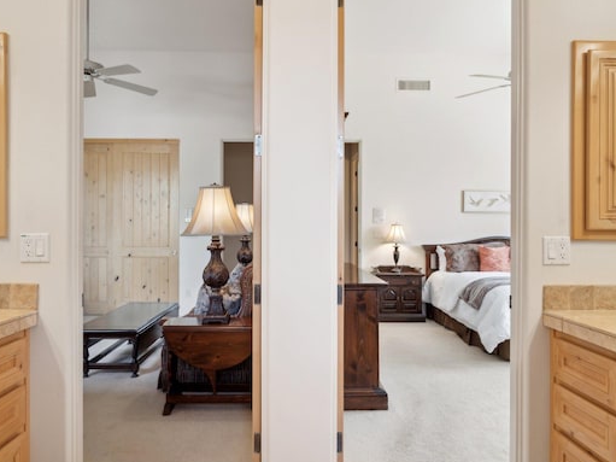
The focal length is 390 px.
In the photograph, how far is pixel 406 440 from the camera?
233 centimetres

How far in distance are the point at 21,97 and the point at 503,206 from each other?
5.84 m

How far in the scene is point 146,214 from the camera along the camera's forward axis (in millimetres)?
4980

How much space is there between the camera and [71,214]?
1.52 m

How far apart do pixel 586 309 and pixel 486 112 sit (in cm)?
489

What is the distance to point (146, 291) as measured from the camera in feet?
16.4

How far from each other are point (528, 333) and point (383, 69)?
4.92 metres

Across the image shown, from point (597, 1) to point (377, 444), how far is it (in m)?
2.36

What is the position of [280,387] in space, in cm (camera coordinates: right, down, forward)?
(-11, 62, 155)

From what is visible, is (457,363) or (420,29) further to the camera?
(420,29)

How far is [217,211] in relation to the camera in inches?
96.5

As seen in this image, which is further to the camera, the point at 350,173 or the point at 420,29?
the point at 350,173

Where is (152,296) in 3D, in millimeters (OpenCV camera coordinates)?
(-2029, 846, 4997)

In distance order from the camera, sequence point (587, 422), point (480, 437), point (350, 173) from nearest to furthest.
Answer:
point (587, 422)
point (480, 437)
point (350, 173)

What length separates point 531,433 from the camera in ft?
5.15

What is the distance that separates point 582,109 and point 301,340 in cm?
142

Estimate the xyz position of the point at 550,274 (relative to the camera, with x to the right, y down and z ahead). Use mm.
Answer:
(944, 169, 1573)

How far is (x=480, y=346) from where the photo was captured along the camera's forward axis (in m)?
4.12

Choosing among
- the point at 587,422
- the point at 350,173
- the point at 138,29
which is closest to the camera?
the point at 587,422

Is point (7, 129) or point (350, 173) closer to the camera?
point (7, 129)

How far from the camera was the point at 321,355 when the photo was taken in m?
1.56

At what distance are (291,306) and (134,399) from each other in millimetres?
1908

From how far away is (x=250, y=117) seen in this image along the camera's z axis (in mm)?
5011
